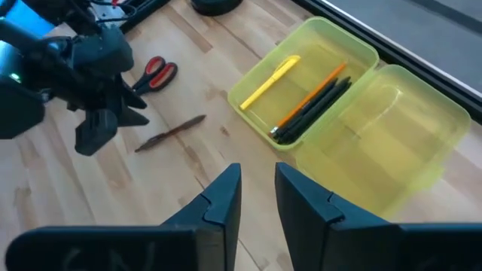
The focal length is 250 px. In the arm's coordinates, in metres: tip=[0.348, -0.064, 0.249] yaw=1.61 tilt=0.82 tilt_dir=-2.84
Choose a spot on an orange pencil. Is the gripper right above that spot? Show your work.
Orange pencil: at (335, 72)
Going straight down, the gripper lands at: (296, 222)
Error right in the picture ≈ 0.083 m
Error up in the picture ≈ 0.231 m
Picture right, in the arm's axes = (cos(yaw), sin(yaw)) = (cos(1.61), sin(1.61)) = (-0.039, 0.999)
Picture up, in the arm's axes = (-sin(yaw), cos(yaw)) = (-0.999, -0.039)
Move = error right × picture right + error up × picture up = 0.083 × (-0.039, 0.999) + 0.231 × (-0.999, -0.039) = (-0.234, 0.074) m
Goal = tip + move = (0.348, -0.064) + (-0.234, 0.074) = (0.114, 0.010) m
Distance to move = √((-0.234)² + 0.074²) = 0.245 m
Lined up (within 0.02 m)? 0.245 ≥ 0.02, so no
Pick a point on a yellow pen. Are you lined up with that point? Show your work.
Yellow pen: at (290, 61)
Going straight down, the gripper lands at: (296, 222)
Error right in the picture ≈ 0.013 m, after correcting for the viewing angle (in raw pixels, the point is left of the landing spot)
Error up in the picture ≈ 0.262 m
Picture right, in the arm's axes = (cos(yaw), sin(yaw)) = (cos(1.61), sin(1.61)) = (-0.039, 0.999)
Picture up, in the arm's axes = (-sin(yaw), cos(yaw)) = (-0.999, -0.039)
Move = error right × picture right + error up × picture up = 0.013 × (-0.039, 0.999) + 0.262 × (-0.999, -0.039) = (-0.262, 0.003) m
Goal = tip + move = (0.348, -0.064) + (-0.262, 0.003) = (0.086, -0.061) m
Distance to move = √((-0.262)² + 0.003²) = 0.262 m
Lined up (within 0.02 m)? 0.262 ≥ 0.02, so no
